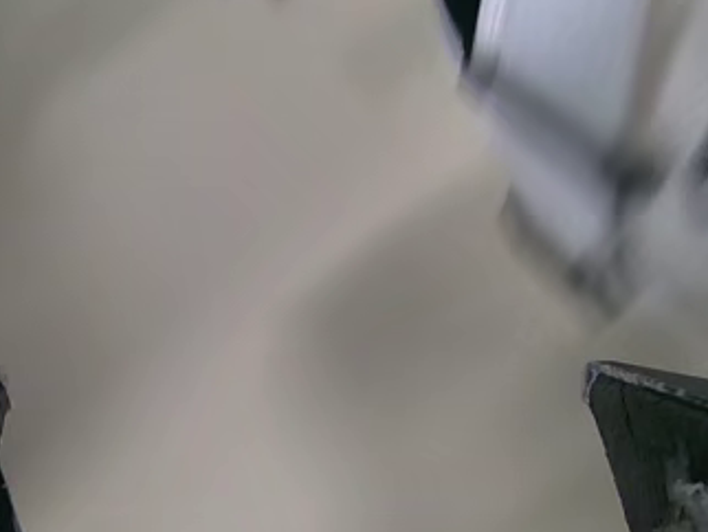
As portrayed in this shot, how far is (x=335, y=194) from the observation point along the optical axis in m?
0.197

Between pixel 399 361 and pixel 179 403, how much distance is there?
54mm

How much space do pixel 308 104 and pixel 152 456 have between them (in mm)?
91

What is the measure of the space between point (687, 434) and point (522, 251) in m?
0.092

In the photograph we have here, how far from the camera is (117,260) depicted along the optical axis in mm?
216

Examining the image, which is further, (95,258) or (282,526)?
(95,258)

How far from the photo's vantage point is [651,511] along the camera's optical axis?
9.1cm

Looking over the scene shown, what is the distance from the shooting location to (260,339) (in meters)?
0.192

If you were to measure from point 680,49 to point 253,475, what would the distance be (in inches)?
4.68

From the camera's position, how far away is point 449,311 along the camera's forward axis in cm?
17.7

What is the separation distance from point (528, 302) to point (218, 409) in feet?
0.233

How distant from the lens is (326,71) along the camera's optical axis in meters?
0.210

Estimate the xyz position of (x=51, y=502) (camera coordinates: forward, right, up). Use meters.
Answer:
(0.200, -0.074, -0.058)

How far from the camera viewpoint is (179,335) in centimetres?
20.1

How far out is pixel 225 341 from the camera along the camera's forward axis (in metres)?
0.196

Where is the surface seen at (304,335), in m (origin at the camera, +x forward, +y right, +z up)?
(0.188, -0.011, -0.015)

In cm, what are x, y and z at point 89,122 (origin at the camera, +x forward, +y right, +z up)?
(23.7, -7.5, 4.1)

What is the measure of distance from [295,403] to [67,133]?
0.112m

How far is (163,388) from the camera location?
19.8cm
